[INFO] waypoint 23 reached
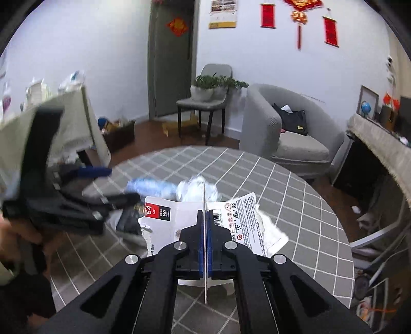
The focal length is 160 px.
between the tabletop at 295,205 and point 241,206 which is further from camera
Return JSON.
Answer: {"result": "tabletop at 295,205"}
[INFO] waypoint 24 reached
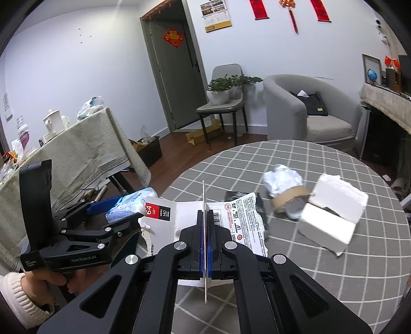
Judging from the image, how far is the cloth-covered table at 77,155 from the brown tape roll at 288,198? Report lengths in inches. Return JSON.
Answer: {"result_in": 27.3}
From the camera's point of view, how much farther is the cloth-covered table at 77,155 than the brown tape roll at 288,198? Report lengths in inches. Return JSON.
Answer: {"result_in": 11.5}
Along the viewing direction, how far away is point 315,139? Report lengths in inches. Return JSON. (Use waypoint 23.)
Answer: {"result_in": 38.5}
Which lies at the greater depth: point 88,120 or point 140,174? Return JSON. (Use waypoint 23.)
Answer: {"result": "point 88,120"}
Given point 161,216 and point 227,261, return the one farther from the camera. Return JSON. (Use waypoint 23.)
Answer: {"result": "point 161,216"}
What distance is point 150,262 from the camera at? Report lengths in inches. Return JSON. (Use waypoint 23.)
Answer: {"result_in": 2.8}
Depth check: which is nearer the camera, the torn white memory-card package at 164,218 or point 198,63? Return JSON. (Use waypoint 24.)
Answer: {"result": "torn white memory-card package at 164,218"}
